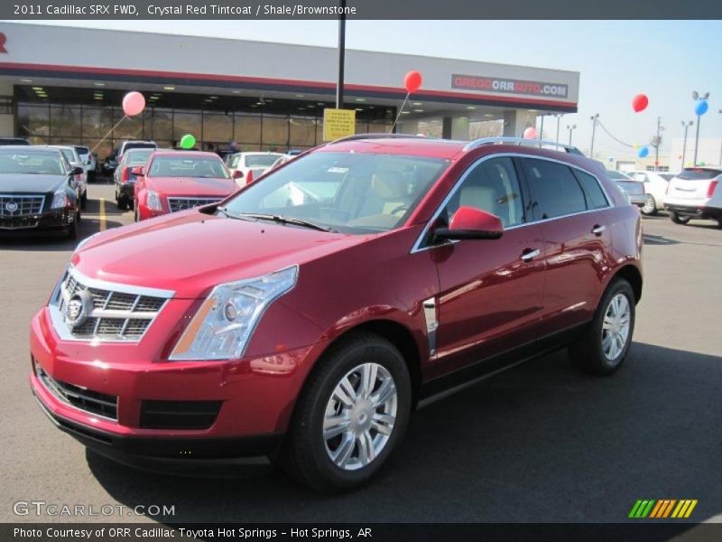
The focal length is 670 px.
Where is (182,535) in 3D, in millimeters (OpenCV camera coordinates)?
(-793, 1175, 3000)

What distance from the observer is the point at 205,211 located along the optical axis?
4.63m

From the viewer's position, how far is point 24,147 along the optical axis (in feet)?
41.7

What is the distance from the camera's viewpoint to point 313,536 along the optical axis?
304cm

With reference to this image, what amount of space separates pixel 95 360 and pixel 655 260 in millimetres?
11973

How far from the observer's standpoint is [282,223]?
3.99 meters

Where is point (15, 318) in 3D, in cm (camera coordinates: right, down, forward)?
(-334, 46, 652)

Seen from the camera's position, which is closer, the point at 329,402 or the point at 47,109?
the point at 329,402

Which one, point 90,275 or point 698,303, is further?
point 698,303

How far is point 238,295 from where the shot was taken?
3.05 m

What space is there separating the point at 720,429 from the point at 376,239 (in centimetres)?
280

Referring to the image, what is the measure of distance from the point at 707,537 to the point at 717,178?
19.7 m

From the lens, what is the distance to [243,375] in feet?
9.64

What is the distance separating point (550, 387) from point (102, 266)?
349 cm

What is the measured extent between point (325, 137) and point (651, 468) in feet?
42.9

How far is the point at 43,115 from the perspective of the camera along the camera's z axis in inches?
1415

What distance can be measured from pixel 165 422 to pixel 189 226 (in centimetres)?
146

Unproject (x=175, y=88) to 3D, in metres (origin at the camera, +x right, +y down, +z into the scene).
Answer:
(-8.68, -8.51, 31.55)

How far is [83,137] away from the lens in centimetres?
3634

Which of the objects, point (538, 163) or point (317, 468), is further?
point (538, 163)

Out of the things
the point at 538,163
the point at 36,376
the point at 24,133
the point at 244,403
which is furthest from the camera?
the point at 24,133

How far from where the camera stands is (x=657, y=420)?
4637 mm

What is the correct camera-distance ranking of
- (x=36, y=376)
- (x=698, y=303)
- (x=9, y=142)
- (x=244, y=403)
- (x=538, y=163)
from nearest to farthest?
(x=244, y=403), (x=36, y=376), (x=538, y=163), (x=698, y=303), (x=9, y=142)
